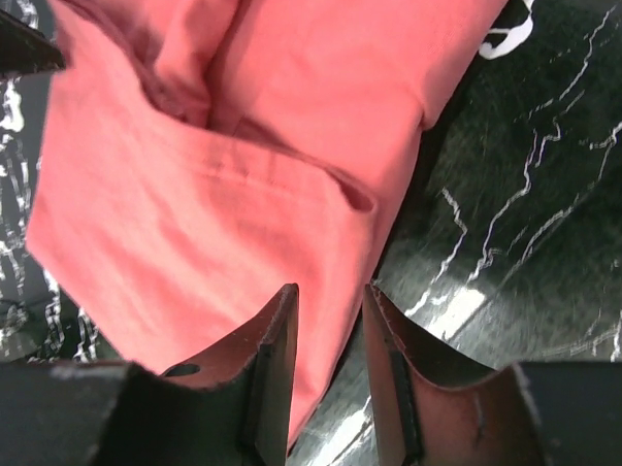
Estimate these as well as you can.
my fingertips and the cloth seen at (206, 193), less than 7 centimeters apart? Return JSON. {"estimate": false}
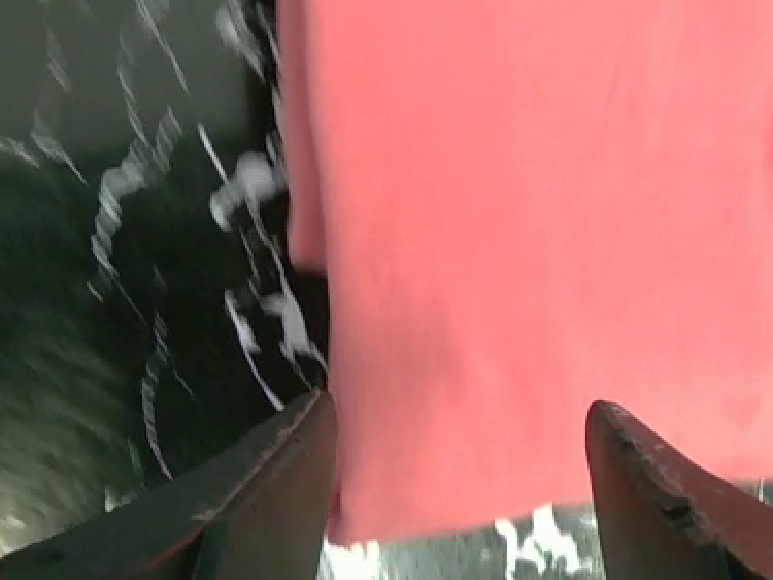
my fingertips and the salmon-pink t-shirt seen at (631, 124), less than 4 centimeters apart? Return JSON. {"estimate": false}
